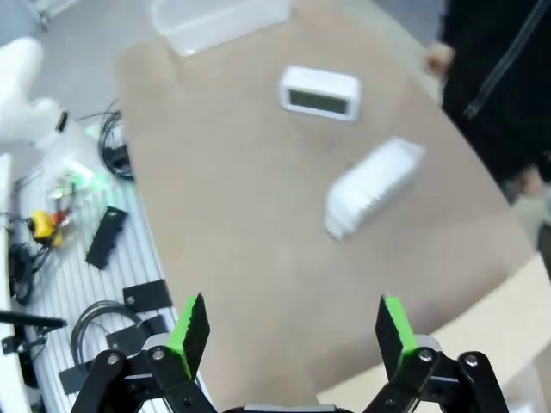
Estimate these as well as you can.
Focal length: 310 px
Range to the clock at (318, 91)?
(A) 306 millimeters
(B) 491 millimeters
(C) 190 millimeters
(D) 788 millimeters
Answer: B
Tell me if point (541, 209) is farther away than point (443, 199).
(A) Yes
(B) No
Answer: A
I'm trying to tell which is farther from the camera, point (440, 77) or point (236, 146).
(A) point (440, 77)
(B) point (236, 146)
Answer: A
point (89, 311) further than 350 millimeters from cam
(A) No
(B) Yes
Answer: B
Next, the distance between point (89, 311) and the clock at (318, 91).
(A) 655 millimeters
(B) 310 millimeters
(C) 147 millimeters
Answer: A
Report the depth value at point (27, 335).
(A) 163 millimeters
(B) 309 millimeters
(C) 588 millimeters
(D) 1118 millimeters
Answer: C
